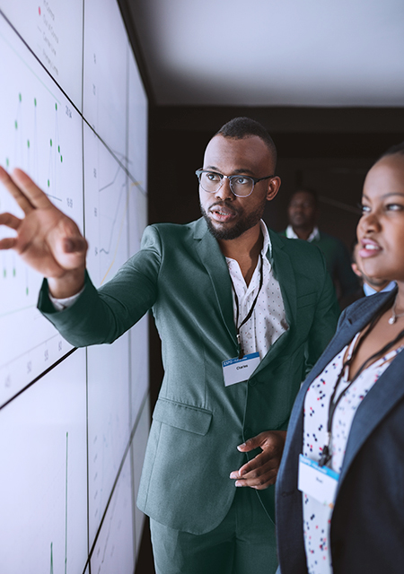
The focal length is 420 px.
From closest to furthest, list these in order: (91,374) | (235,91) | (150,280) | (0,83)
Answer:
(0,83)
(150,280)
(91,374)
(235,91)

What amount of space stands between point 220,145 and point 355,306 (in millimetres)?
673

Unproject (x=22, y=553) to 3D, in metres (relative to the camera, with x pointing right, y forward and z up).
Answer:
(-0.38, 0.91, -0.57)

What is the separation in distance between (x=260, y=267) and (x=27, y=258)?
872 mm

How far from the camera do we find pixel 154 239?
1.31m

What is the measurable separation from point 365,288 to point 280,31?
1.79 metres

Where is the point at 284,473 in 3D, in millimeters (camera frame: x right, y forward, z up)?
(198, 1018, -451)

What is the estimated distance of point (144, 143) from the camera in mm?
3723

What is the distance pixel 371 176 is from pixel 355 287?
3182 millimetres

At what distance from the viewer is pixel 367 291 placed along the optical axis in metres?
2.57

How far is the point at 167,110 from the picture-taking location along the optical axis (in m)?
4.38

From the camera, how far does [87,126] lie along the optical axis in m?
1.49

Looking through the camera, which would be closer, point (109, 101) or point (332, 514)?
point (332, 514)

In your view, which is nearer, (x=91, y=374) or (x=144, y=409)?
(x=91, y=374)

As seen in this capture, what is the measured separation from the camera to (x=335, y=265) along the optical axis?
3.93 m

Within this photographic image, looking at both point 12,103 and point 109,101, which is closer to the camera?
point 12,103

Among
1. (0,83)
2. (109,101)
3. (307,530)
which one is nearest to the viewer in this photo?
(0,83)

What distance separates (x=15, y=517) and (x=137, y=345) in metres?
2.13

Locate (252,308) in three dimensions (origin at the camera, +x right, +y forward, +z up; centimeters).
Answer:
(16, 135, -7)

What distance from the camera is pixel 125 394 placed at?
7.67 ft

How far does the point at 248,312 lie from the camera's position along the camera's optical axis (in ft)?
4.46

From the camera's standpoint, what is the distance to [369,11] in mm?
2572

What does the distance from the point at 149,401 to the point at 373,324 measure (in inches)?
126
